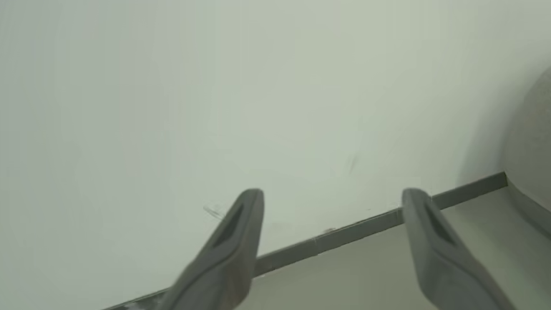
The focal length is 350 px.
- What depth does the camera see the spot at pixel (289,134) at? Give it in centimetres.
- The depth is 57.6 cm.
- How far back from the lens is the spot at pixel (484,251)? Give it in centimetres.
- I'd estimate 61.6 cm.
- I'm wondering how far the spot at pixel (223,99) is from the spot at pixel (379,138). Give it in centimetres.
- They're about 27.9 cm apart.
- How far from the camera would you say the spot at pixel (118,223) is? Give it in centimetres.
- The depth is 60.4 cm.
